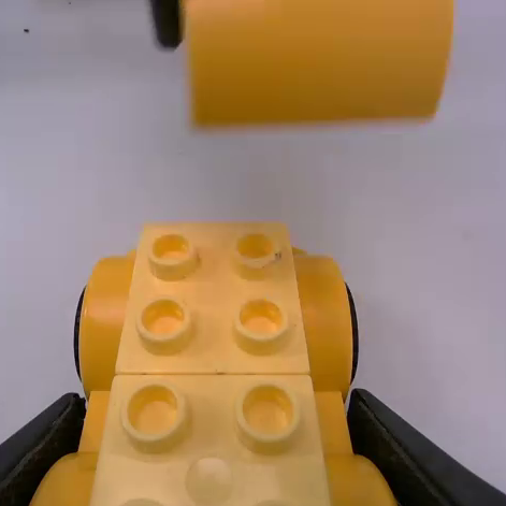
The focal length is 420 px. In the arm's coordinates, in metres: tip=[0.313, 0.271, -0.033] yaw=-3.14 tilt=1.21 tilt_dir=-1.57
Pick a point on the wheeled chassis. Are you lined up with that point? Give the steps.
Wheeled chassis: at (214, 349)
Going straight down, the gripper lands at: (217, 417)
Gap right in the picture ≈ 0.000 m
Gap up in the picture ≈ -0.002 m
Picture right, in the arm's axes = (cos(yaw), sin(yaw)) = (cos(-3.14), sin(-3.14)) = (-1.000, -0.002)
Picture up, in the arm's axes = (-sin(yaw), cos(yaw)) = (0.002, -1.000)
Move = gap right * picture right + gap up * picture up = 0.000 * (-1.000, -0.002) + (-0.002) * (0.002, -1.000) = (0.000, 0.002) m
Goal = tip + move = (0.313, 0.271) + (0.000, 0.002) = (0.313, 0.273) m
Distance to move = sqrt(0.000^2 + 0.002^2) = 0.002 m
Lined up (within 0.02 m)? 0.002 < 0.02, so yes
